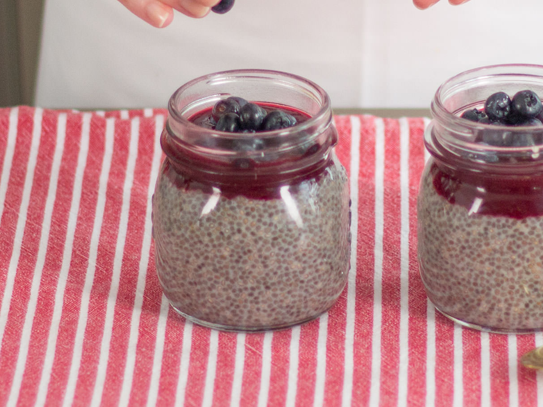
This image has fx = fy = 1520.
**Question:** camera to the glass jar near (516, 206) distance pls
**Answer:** 53.0 cm.

